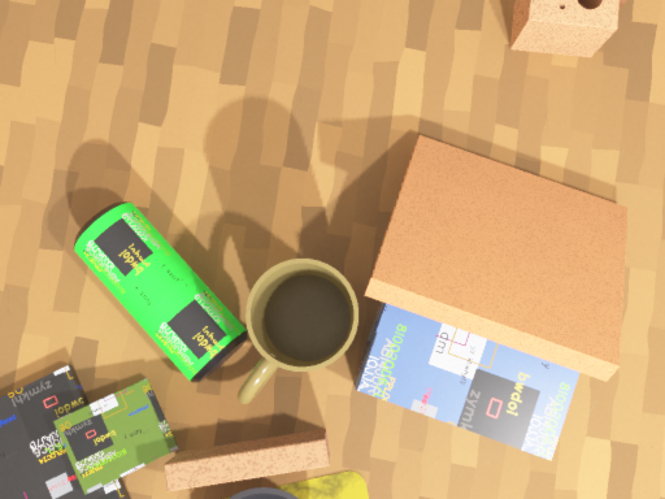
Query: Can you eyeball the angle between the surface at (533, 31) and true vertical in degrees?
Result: 0 deg
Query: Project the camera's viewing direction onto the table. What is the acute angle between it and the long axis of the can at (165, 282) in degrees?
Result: 42 deg
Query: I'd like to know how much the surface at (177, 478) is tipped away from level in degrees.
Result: 0 deg
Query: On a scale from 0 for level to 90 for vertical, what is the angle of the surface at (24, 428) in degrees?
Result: 0 deg
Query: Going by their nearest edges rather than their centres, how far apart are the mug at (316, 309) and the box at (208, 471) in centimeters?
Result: 3 cm
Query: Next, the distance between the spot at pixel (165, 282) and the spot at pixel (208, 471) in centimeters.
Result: 13 cm
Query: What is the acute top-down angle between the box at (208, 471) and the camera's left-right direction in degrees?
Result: 9 deg
